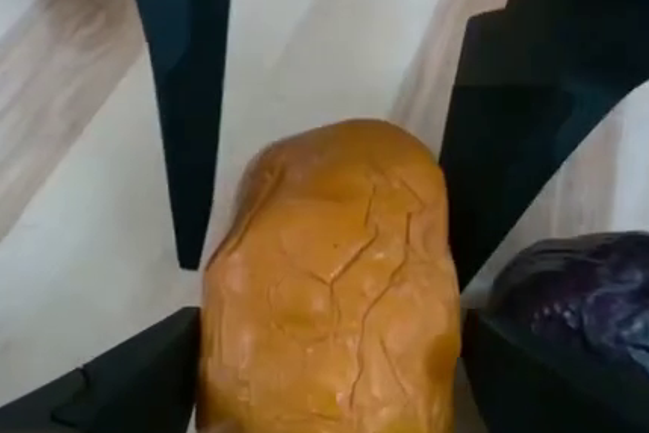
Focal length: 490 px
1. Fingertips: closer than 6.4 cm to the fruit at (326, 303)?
yes
